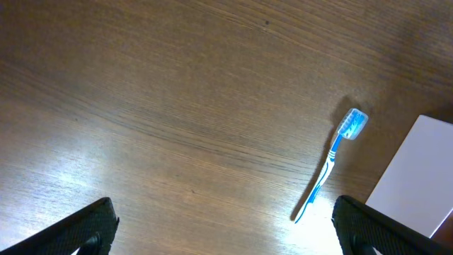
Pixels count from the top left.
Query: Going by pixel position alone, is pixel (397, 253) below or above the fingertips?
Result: below
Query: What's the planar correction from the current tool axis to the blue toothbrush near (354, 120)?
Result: right by 155 mm, then down by 41 mm
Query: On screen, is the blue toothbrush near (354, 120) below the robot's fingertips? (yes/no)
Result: no
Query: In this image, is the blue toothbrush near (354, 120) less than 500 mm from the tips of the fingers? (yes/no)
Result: yes
